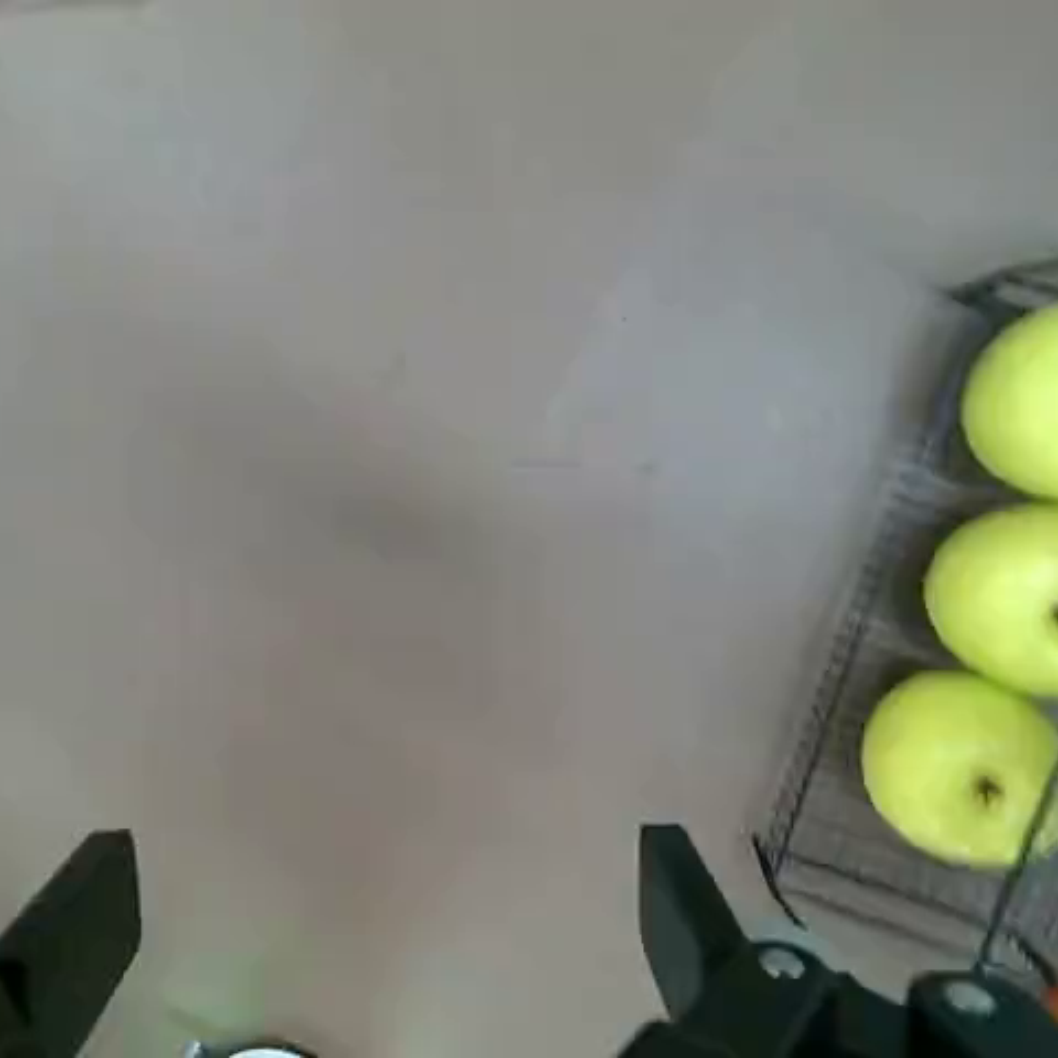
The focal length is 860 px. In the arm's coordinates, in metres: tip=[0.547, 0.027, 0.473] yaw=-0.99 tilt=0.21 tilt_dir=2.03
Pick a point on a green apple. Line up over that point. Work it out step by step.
Green apple: at (962, 750)
Going straight down, the gripper lands at: (567, 552)
Offset right in the picture ≈ 0.229 m
Offset up in the picture ≈ -0.100 m
Picture right, in the arm's axes = (cos(yaw), sin(yaw)) = (cos(-0.99), sin(-0.99)) = (0.549, -0.836)
Picture up, in the arm's axes = (-sin(yaw), cos(yaw)) = (0.836, 0.549)
Move = offset right × picture right + offset up × picture up = 0.229 × (0.549, -0.836) + (-0.100) × (0.836, 0.549) = (0.042, -0.246) m
Target = tip + move = (0.547, 0.027) + (0.042, -0.246) = (0.589, -0.219) m
Length of the move = √(0.042² + (-0.246)²) = 0.250 m
Lined up already (within 0.02 m)? 0.250 ≥ 0.02, so no
